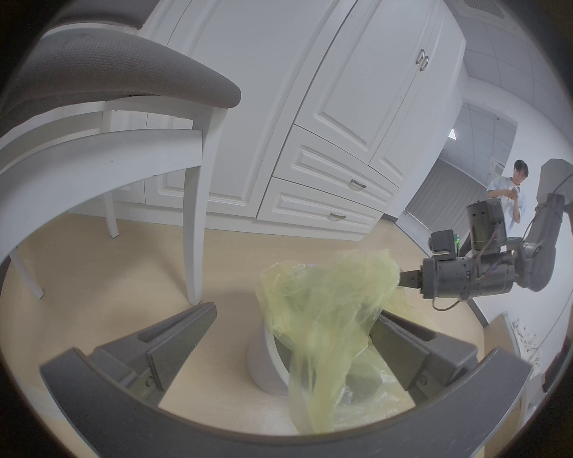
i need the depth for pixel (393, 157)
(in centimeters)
63.2 cm, roughly.

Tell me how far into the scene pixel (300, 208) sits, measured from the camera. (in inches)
It's roughly 25.4 in from the lens.

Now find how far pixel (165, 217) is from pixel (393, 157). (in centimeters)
About 103.1 cm, straight-line.

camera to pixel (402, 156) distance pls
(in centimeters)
The depth is 64.4 cm.

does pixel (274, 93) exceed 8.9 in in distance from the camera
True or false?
True.

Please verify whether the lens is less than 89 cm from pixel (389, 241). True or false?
False.

